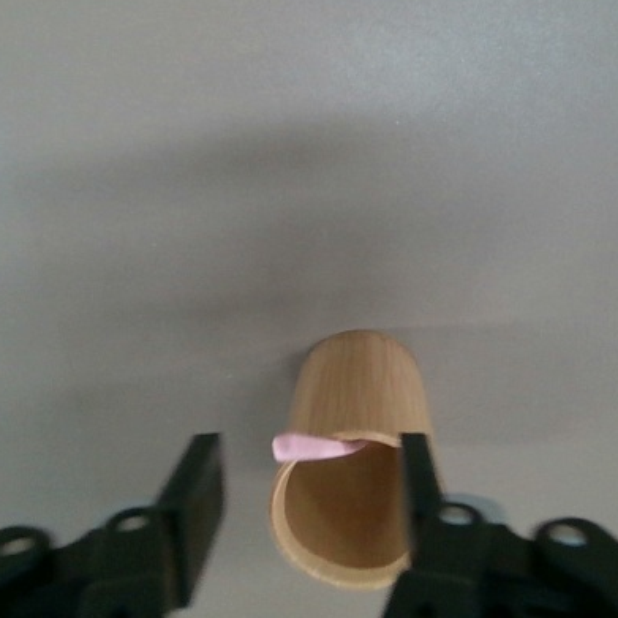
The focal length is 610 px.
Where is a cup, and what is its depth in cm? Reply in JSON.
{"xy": [337, 511], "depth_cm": 32.8}
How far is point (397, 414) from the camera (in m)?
0.294
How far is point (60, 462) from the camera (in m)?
0.413
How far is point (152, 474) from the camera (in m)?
0.414
